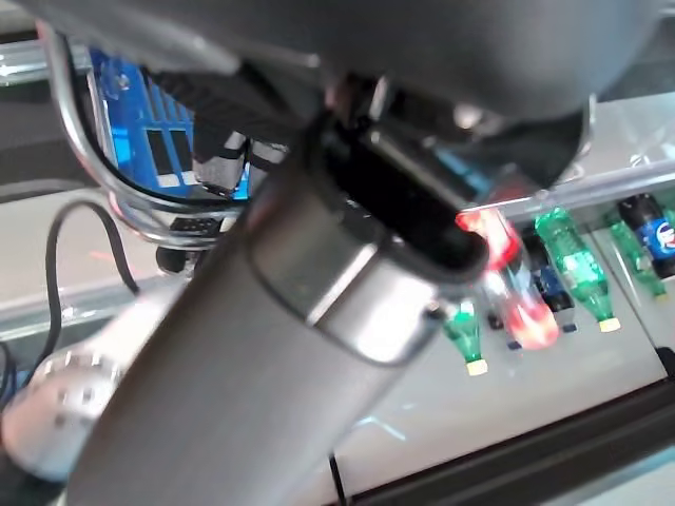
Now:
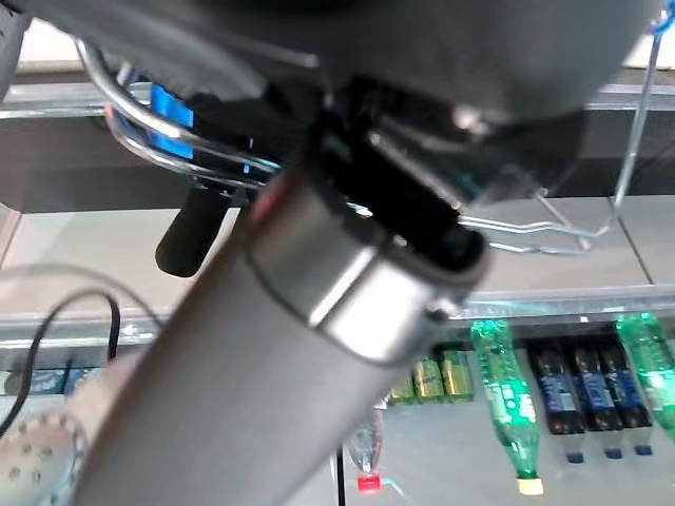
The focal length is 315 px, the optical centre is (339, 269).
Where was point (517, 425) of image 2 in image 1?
[460, 321]
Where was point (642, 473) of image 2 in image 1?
[570, 348]
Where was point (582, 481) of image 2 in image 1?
[523, 363]
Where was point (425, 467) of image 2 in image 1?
[392, 380]
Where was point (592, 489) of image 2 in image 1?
[531, 368]
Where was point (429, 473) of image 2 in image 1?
[397, 384]
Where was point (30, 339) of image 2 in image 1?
out of view
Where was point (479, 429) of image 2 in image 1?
[433, 339]
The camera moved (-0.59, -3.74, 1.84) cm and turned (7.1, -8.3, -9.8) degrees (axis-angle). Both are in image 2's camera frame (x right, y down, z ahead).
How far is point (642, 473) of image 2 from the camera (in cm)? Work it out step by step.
Match in image 1: (570, 348)
Lens distortion: too large to triangulate
Estimated depth ~ 60.5 cm
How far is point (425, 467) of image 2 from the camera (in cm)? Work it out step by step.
Match in image 1: (392, 380)
Lens distortion: small
Corrected for the turn = (392, 380) rotated by (-7.1, 8.3, 9.8) degrees = (419, 443)
Disparity in y = 443 - 467 = -24 px
Pixels from centre = 443 - 269 = 174 px
Depth = (focal length * move down - pixels from centre * move ahead) / disparity = (315 * (-3.74) - 174 * 1.84) / (-24) = (-1178.1 - 320.16) / (-24) = -1498.26 / (-24) = 62.4 cm
